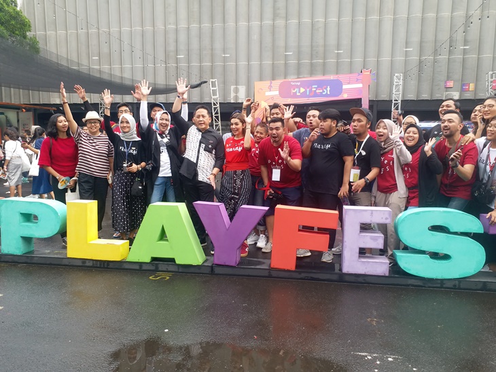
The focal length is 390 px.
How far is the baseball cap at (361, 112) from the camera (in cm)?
434.0
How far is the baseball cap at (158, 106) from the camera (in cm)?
500.0
